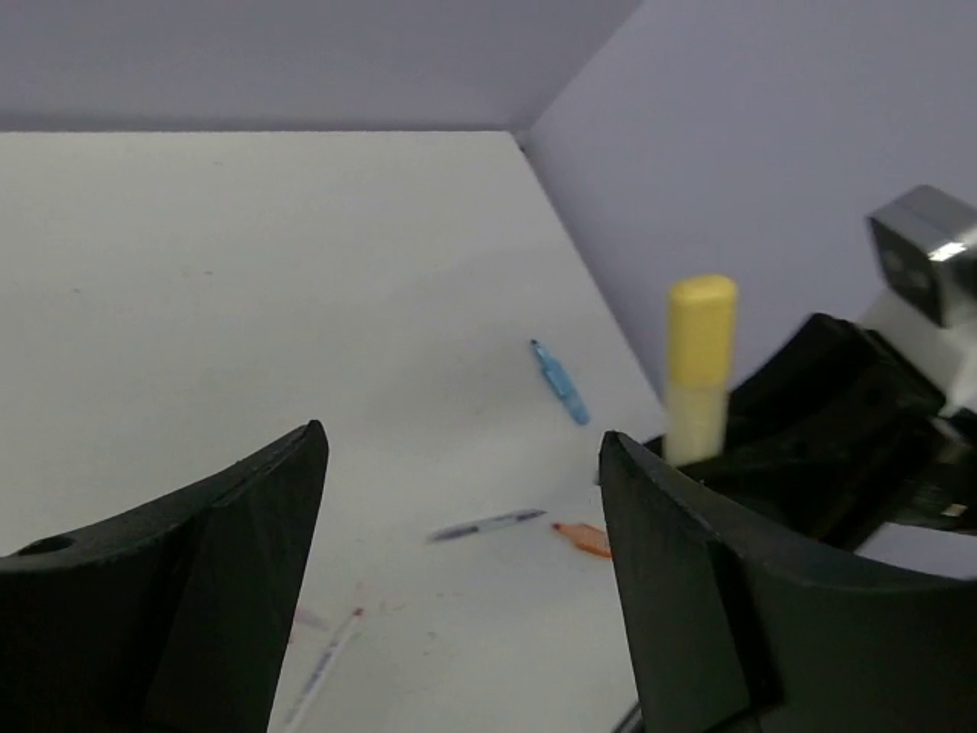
For the fingers to line up with the yellow cap, the hand should shift 7.9 centimetres to the right.
Depth-wise, along the approach, the yellow cap lies in front of the fingers by 6.9 centimetres.
